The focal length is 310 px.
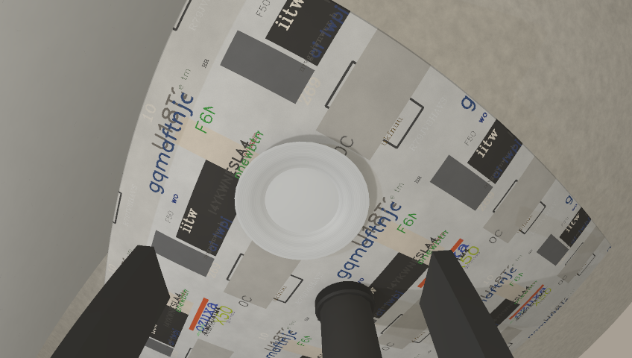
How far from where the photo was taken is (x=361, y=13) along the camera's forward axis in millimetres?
1012

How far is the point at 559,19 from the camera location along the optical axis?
98.5cm

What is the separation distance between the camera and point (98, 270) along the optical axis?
58.20 inches

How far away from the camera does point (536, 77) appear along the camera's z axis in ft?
3.636

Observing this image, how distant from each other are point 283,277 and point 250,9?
0.340m

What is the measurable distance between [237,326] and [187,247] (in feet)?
0.562

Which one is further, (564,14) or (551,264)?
(564,14)

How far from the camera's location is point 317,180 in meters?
0.350

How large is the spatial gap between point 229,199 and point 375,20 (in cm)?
96.2

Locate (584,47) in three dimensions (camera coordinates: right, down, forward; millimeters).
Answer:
(1368, -670, 1032)

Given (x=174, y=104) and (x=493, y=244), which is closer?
(x=174, y=104)

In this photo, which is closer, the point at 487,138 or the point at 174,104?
the point at 174,104

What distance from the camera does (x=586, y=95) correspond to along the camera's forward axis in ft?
3.732

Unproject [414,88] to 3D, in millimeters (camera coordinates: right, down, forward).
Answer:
(108, -99, 313)

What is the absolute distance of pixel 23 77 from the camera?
32.9cm

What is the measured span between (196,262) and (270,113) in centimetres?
23.7

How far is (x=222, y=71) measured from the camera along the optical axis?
0.298 m
